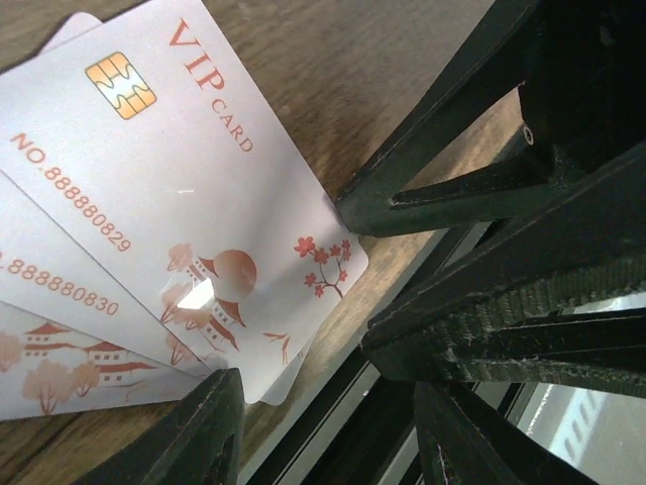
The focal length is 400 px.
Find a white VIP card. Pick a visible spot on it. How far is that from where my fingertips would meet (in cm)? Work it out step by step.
Where the fingertips would meet: at (329, 390), depth ≈ 9.5 cm
White VIP card: at (139, 133), depth ≈ 8.3 cm
Forward = object depth − fingertip depth = 8.3 − 9.5 = -1.2 cm
Right of the fingertips ≈ -4.0 cm
Down from the fingertips ≈ -5.8 cm
Straight-line distance = √(forward² + right² + down²) = √((-1.2)² + (-4.0)² + (-5.8)²) = 7.1 cm
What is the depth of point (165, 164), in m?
0.086
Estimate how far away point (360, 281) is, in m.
0.121
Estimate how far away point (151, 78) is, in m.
0.084
